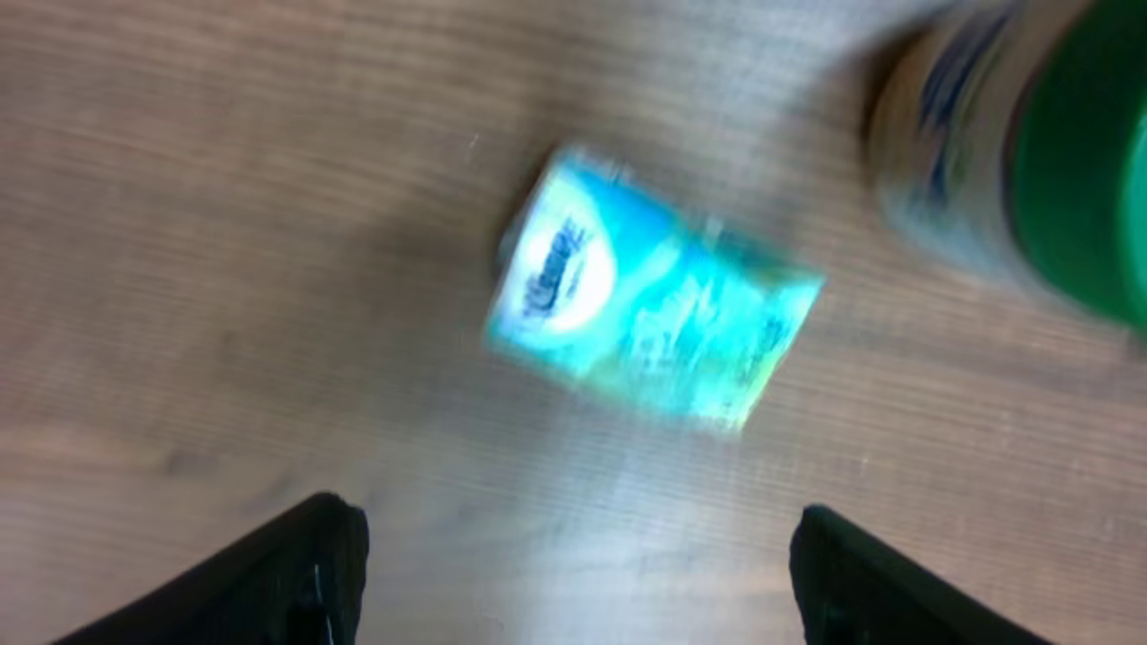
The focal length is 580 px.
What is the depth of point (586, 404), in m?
0.18
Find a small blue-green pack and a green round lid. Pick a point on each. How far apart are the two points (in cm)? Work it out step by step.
Small blue-green pack: at (651, 307), depth ~ 14.4 cm
Green round lid: at (1081, 137), depth ~ 8.3 cm
Offset in the image plane ~ 5.9 cm
Depth offset = 14.4 - 8.3 = 6.1 cm
Distance = sqrt(offset in the image plane**2 + depth offset**2) = sqrt(5.9**2 + 6.1**2) = 8.5 cm
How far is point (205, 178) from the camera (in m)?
0.17
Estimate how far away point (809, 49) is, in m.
0.15
